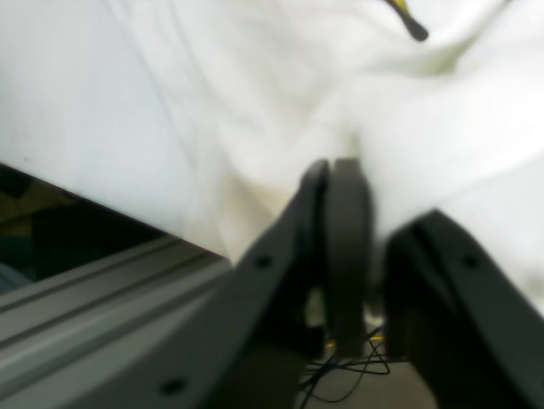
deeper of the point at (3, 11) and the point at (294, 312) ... the point at (3, 11)
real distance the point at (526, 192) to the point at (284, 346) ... 4.0in
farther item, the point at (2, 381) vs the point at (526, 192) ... the point at (2, 381)
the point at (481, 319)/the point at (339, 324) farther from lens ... the point at (339, 324)
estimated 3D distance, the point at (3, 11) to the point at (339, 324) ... 10.9in
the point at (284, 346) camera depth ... 3.4in
